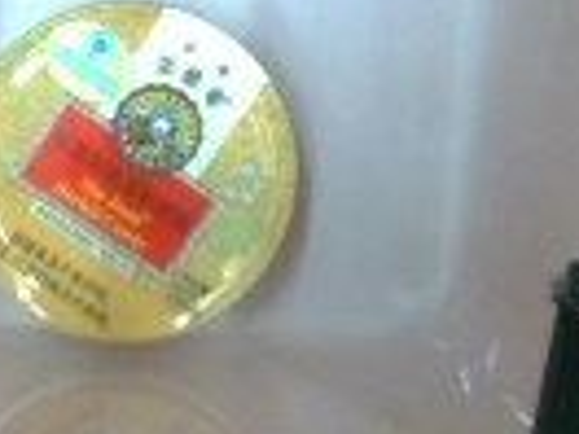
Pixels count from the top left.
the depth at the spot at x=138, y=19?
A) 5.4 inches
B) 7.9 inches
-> B
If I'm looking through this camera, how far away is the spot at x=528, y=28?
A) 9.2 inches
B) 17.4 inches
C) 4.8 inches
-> A
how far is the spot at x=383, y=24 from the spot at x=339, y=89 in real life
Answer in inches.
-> 0.7 inches.
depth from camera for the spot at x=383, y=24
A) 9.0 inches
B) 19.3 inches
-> A
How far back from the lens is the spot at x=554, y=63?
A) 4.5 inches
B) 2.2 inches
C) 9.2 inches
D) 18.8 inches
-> C
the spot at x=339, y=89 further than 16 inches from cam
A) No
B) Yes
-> A
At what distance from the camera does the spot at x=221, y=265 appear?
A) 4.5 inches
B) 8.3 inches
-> B
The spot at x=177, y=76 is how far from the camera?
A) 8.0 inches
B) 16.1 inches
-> A
